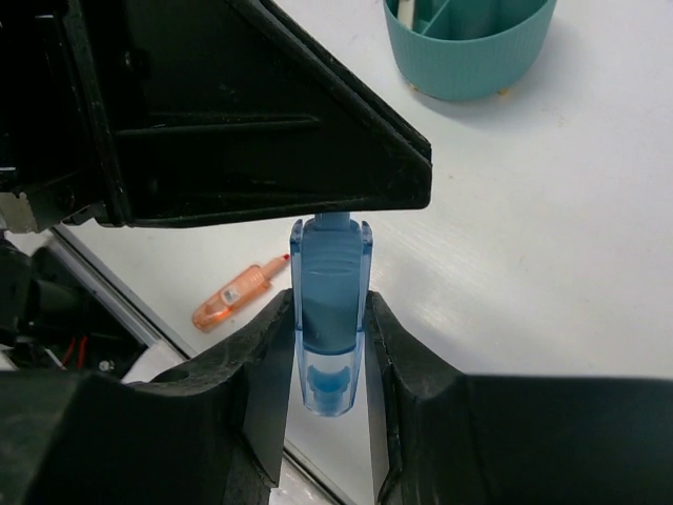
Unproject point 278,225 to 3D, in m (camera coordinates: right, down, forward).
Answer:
(-0.068, -0.024, 0.419)

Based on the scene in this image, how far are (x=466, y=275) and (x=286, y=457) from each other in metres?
0.22

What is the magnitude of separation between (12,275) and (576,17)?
580 millimetres

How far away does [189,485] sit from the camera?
55mm

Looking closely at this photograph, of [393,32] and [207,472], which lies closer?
[207,472]

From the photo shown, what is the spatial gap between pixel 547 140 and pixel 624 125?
6.6 centimetres

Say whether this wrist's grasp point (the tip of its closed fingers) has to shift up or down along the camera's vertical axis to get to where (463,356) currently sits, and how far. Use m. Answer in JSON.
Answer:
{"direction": "down", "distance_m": 0.069}

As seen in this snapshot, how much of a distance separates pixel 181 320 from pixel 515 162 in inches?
14.10

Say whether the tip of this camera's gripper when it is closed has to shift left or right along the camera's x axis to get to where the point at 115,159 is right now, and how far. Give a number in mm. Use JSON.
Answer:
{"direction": "left", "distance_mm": 48}

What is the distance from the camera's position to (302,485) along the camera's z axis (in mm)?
335

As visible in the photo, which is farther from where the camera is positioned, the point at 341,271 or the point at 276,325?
the point at 341,271

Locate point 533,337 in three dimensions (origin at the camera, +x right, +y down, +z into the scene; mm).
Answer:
(152, 71, 332)

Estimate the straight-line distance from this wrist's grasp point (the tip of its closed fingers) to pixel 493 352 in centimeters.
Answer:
23.4

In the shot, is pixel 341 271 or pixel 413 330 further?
pixel 413 330

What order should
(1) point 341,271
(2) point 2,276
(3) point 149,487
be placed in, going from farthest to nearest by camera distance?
1. (2) point 2,276
2. (1) point 341,271
3. (3) point 149,487

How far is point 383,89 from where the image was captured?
44.2 centimetres

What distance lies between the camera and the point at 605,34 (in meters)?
0.40

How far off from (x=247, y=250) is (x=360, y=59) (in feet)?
0.81

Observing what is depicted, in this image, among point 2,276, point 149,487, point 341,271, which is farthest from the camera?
point 2,276

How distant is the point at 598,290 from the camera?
13.02 inches

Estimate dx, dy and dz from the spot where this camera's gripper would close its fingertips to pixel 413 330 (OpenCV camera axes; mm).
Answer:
(64, 51, 206)

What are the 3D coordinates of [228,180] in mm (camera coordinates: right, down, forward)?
(-31, -19, 110)

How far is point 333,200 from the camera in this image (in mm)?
114

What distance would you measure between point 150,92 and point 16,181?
0.04 meters

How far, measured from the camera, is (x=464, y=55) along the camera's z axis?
336 millimetres

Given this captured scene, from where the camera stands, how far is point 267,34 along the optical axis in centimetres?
9.5

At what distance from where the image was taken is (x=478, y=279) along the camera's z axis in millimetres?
356
